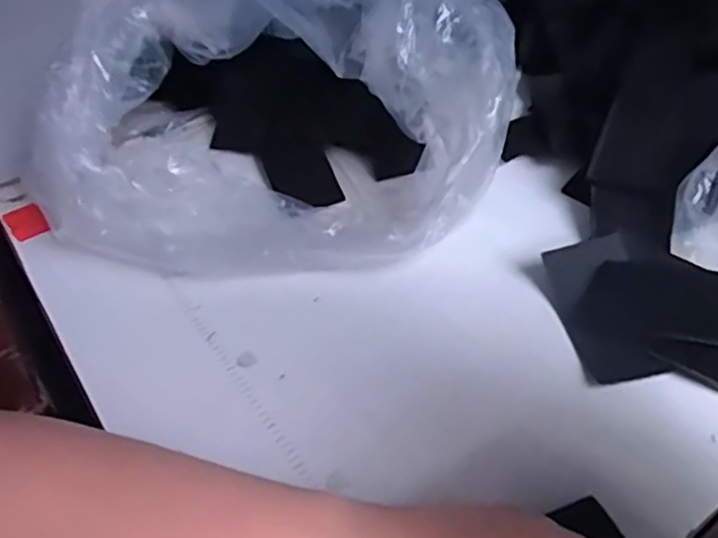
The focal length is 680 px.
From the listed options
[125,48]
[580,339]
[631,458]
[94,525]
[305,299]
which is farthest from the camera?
[125,48]

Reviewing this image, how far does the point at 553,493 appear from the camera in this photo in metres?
0.335

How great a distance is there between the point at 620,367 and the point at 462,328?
9.2cm

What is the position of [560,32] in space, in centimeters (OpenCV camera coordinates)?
(18.4, -21.6, 60.2)

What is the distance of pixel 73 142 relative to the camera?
1.685 feet

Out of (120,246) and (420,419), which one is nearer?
(420,419)

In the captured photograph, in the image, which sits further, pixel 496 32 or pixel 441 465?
pixel 496 32

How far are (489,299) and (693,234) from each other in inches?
5.39

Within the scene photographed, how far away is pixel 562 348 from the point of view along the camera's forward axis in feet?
1.289

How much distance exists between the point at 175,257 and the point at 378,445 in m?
0.199

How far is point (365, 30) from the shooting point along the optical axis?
450 mm

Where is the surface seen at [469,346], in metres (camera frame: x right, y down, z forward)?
(0.065, 0.045, 0.396)

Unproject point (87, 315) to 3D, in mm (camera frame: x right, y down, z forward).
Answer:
(-181, 31, 460)

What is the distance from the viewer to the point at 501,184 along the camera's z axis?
1.606ft

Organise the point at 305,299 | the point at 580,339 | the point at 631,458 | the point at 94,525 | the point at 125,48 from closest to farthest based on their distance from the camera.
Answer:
the point at 94,525
the point at 631,458
the point at 580,339
the point at 305,299
the point at 125,48

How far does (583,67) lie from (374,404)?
0.367 meters

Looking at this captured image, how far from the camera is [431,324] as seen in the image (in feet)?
1.332

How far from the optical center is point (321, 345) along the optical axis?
0.411m

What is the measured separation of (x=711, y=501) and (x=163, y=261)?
0.354m

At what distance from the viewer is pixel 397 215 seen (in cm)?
46.7

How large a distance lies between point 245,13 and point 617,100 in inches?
11.12

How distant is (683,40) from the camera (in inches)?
20.65

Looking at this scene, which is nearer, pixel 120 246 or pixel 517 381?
pixel 517 381
